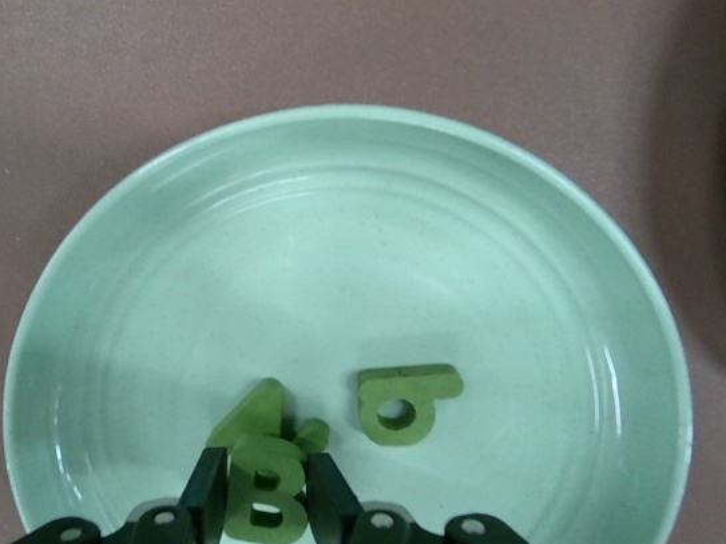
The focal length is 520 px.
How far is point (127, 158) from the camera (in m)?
0.16
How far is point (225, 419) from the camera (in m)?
0.16
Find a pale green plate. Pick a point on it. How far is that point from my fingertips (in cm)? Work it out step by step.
Where the fingertips would meet: pixel (269, 498), depth: about 16.4 cm
Pale green plate: pixel (308, 246), depth: about 15.7 cm
Forward = object depth - fingertip depth = 15.7 - 16.4 = -0.7 cm
Right of the fingertips: about 1.2 cm
Down from the fingertips: about -7.9 cm
Straight-line distance = sqrt(forward^2 + right^2 + down^2) = sqrt((-0.7)^2 + 1.2^2 + (-7.9)^2) = 8.0 cm
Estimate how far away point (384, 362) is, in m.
0.17
